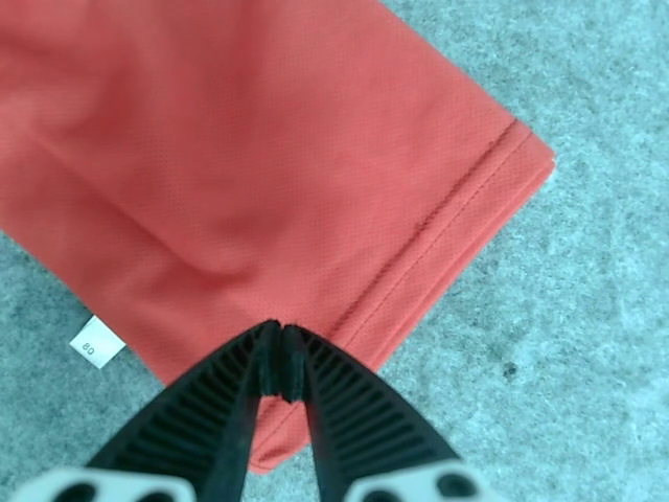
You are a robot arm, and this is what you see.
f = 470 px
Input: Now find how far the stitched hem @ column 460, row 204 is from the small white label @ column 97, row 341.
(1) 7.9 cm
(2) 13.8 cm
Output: (2)
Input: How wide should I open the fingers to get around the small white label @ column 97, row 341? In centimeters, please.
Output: 1.5 cm
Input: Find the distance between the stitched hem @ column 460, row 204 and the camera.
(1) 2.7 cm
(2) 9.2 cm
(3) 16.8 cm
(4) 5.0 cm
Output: (3)
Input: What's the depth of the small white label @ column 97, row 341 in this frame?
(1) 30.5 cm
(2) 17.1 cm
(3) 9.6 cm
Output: (2)
